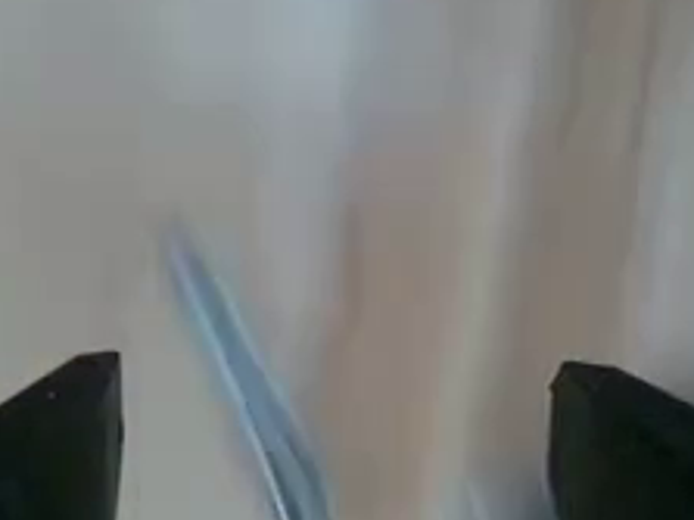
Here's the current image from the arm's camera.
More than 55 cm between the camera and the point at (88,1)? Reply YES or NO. NO
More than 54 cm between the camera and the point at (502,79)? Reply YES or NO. NO
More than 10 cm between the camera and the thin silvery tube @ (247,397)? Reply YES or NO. YES
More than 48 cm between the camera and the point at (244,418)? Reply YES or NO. NO
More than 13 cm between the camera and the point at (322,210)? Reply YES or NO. YES
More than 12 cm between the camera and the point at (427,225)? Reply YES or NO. YES
